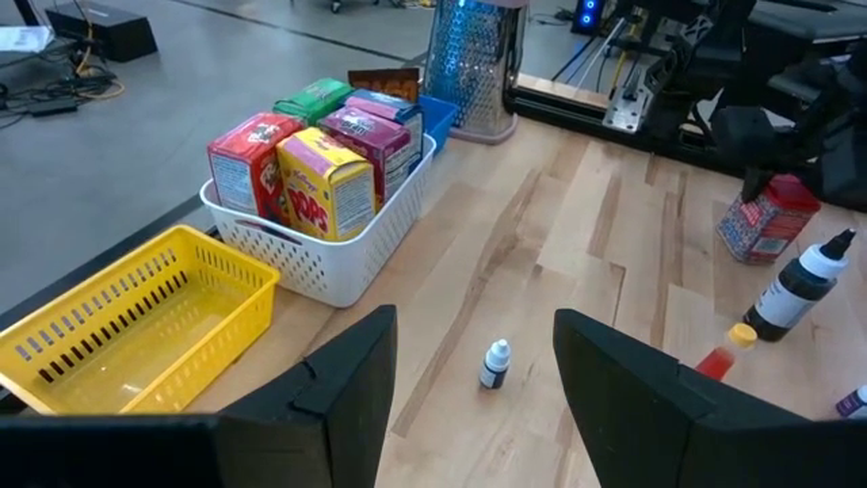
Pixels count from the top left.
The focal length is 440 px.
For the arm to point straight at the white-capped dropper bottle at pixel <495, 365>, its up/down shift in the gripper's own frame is 13.6 centimeters down.
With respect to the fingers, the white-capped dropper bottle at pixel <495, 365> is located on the right.
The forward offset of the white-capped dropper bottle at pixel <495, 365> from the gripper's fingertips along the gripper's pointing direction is 17.9 centimeters.
